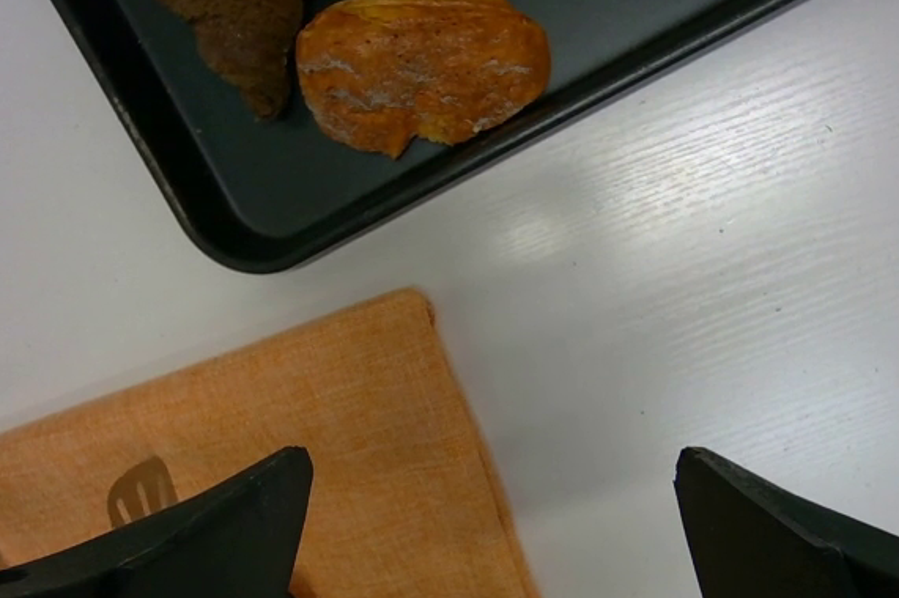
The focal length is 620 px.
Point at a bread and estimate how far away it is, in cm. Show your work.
Location: (436, 65)
Edges: (303, 91), (547, 43)
Apparent size = sqrt((547 - 303)^2 + (91 - 43)^2) = 249 px
Real size: about 10.2 cm
Distance from the camera = focal length * real size / apparent size = 620 * 10.2 / 249 = 25.4 cm
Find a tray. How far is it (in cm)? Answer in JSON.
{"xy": [265, 194], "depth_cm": 28.5}
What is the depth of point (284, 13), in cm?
24.3
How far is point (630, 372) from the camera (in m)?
0.287
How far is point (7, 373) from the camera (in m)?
0.321
